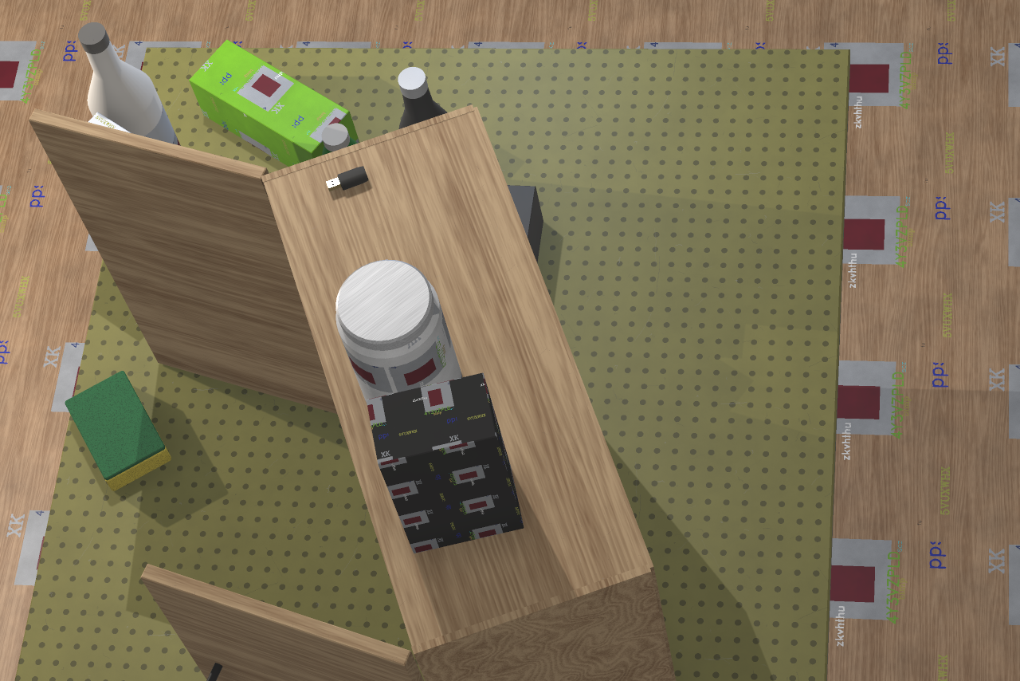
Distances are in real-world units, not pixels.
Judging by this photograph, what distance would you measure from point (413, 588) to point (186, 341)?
0.715m

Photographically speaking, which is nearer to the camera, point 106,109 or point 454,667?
point 454,667

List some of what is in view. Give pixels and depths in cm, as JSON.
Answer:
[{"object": "plug", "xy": [348, 179], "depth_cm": 221.4}]

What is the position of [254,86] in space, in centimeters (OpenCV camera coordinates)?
(-29.7, -29.5, 281.4)

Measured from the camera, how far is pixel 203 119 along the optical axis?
113.90 inches

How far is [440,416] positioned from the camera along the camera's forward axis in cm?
190.0

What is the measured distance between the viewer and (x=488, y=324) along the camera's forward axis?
2134 millimetres

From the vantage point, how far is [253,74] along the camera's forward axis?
9.261 ft

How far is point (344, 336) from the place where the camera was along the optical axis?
1.988m

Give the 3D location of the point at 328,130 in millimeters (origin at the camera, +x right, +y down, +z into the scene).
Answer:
(-203, -236, 2713)

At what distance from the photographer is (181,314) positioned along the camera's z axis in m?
2.586

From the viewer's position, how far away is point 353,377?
2125 mm

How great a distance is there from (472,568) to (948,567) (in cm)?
139.1

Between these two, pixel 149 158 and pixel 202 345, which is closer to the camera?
pixel 149 158

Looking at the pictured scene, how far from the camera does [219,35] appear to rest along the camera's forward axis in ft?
12.684

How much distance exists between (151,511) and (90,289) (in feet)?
3.540

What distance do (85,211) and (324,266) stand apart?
0.375 meters
